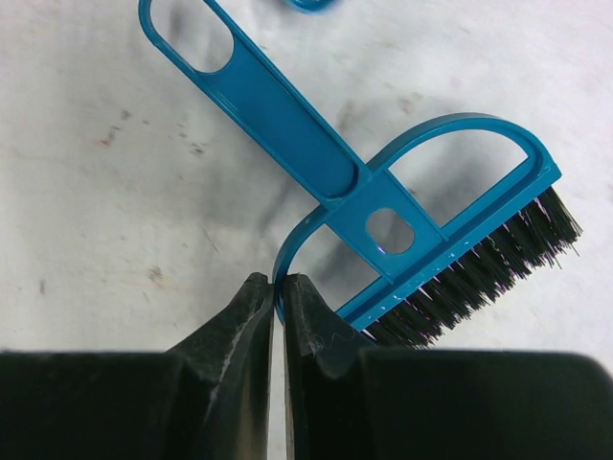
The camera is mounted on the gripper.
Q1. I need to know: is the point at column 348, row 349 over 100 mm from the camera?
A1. nope

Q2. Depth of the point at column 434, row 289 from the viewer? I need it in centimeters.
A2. 15.4 cm.

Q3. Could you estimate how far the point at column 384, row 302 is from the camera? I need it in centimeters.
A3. That's 15.2 cm.

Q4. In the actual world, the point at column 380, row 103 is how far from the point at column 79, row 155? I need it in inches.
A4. About 4.2 in.

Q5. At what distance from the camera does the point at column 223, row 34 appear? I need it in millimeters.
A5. Estimated at 128 mm.

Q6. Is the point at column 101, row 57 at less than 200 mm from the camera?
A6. yep

